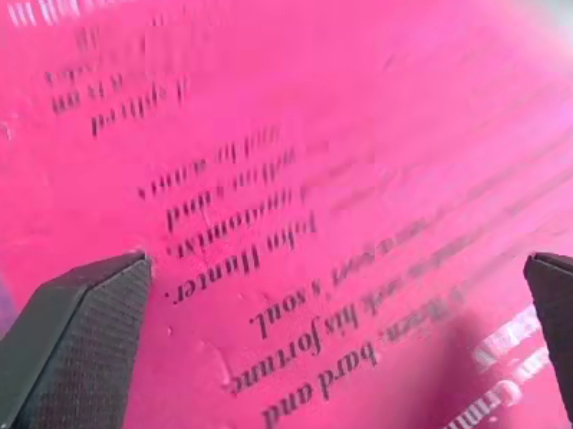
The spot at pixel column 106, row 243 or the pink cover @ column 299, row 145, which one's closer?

spot at pixel column 106, row 243

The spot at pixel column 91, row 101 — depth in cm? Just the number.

12

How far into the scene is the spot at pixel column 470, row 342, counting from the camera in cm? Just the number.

11

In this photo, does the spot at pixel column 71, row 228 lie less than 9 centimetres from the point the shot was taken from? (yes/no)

no

